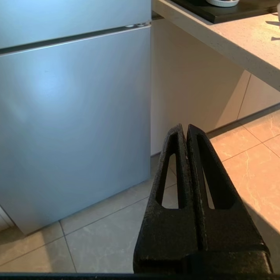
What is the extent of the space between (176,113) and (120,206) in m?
0.511

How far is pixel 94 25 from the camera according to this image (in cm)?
69.3

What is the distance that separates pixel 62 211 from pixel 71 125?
17.78 inches

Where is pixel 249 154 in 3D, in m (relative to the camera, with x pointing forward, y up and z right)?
(1.382, -0.081, 0.619)

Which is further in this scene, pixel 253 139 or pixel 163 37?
pixel 253 139

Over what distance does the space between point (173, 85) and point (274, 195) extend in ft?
2.436

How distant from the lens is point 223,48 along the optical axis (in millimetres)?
576

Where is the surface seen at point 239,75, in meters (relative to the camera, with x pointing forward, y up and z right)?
(1.228, 0.324, 0.500)

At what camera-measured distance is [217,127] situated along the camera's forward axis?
55.68 inches

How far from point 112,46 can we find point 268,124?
3.946 feet

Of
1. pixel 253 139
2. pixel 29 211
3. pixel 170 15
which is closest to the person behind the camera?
pixel 170 15

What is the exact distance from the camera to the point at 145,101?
3.099 ft

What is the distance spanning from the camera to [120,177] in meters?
1.157

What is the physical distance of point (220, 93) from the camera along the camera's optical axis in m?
1.241

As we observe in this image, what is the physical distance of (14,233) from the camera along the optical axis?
1.139 meters

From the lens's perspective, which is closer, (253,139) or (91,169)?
(91,169)

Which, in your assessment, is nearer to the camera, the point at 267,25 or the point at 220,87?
the point at 267,25

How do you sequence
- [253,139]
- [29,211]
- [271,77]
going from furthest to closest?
[253,139], [29,211], [271,77]

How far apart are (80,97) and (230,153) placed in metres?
0.934

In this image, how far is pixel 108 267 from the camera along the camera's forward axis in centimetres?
102.1

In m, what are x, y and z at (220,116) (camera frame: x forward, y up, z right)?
(1.368, 0.130, 0.449)

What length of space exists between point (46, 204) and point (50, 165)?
214mm

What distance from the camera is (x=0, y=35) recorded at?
24.35 inches
